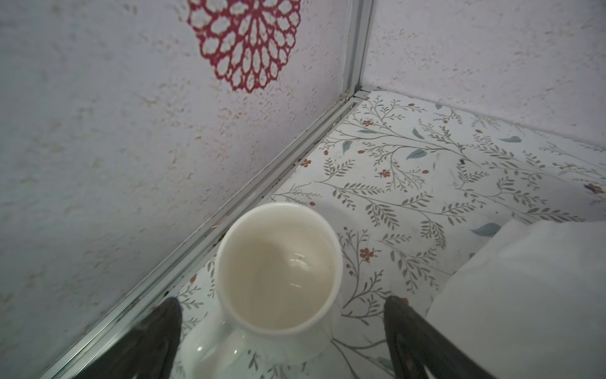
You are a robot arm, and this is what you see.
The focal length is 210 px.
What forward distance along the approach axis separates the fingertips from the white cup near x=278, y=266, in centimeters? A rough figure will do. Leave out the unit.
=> 9
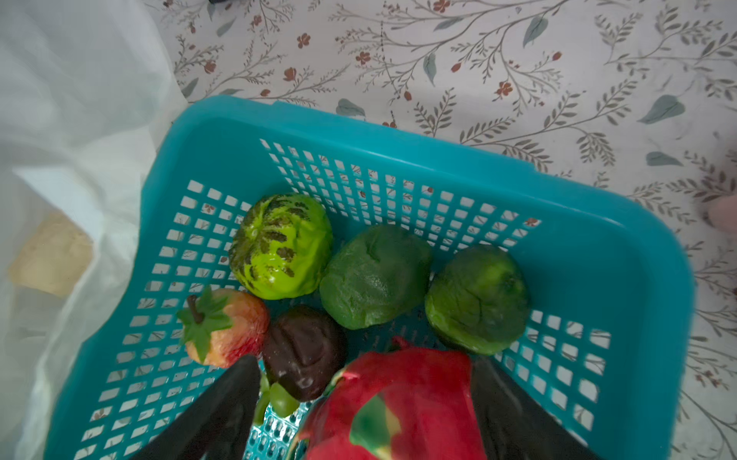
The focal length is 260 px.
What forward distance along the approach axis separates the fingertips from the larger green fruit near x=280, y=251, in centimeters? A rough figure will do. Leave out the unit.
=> 8
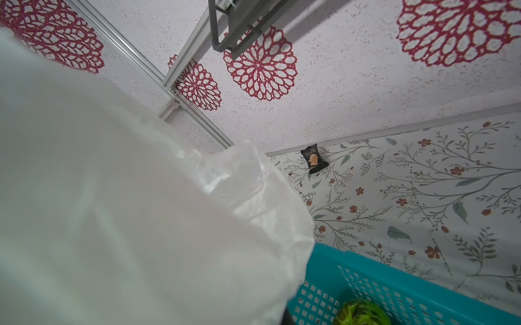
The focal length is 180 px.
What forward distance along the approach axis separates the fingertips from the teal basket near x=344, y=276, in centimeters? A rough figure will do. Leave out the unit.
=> 10
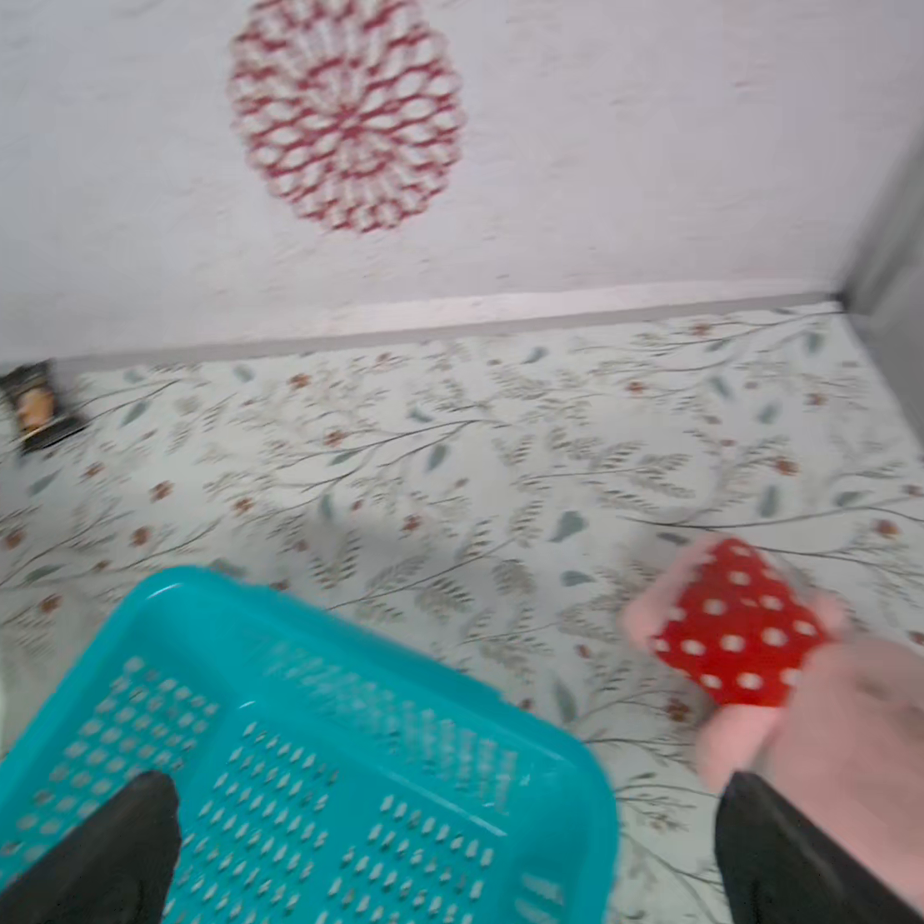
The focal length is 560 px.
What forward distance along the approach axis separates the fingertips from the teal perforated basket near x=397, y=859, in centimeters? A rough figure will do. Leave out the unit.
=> 14
